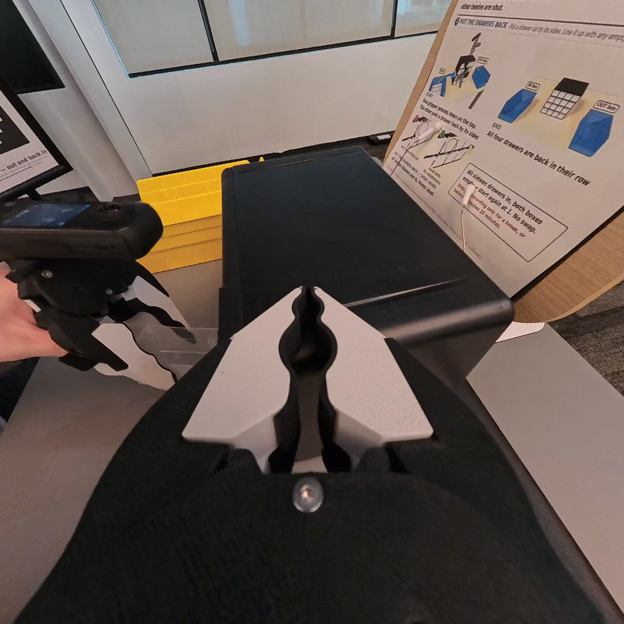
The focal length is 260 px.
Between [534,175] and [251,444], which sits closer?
[251,444]

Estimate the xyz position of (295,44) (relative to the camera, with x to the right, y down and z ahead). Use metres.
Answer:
(-0.137, -2.241, 2.192)

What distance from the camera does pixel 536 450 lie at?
281 mm

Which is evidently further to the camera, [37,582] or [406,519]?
[37,582]

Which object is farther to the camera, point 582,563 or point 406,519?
point 582,563

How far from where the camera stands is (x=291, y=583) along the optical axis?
4.0 centimetres

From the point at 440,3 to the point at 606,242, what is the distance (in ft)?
11.19

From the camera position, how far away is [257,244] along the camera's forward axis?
0.19 m

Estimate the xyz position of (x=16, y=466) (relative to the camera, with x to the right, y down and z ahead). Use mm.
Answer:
(-353, 184, 312)

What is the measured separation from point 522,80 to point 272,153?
2.90 meters

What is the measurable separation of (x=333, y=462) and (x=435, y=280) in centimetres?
22.3

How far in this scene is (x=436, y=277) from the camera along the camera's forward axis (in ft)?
0.52

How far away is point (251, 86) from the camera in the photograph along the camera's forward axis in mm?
2281

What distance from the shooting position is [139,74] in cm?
209.2

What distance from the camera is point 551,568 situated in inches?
1.74

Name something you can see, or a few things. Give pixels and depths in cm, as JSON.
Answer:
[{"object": "black cabinet", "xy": [337, 229], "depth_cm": 19.8}]

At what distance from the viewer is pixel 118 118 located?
216.2 centimetres

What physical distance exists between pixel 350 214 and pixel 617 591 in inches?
14.83
